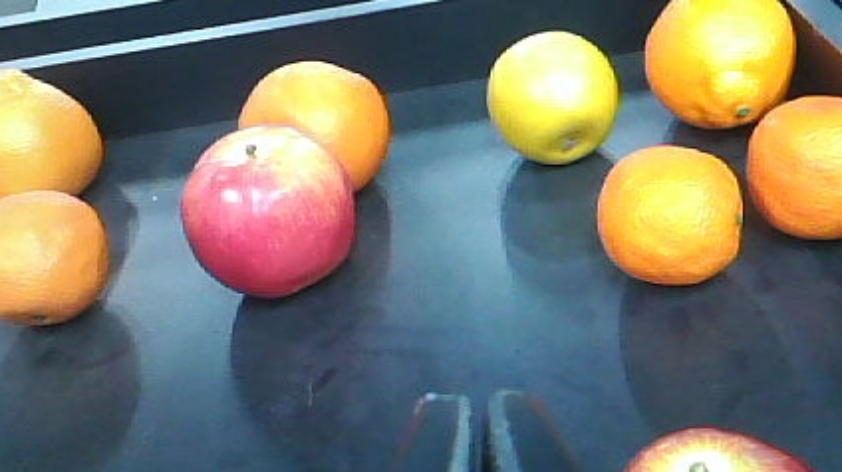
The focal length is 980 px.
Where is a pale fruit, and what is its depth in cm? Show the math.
Position in the image: (551, 84)
Opposite edges: (506, 49), (600, 143)
Size in the image = √((600 − 506)² + (143 − 49)²) = 133 px
Real size ≈ 8.5 cm
Distance = focal length × real size ÷ size in the image = 980 × 8.5 ÷ 133 = 62.6 cm
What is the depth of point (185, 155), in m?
0.748
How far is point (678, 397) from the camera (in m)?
0.455
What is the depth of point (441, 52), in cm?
76.8
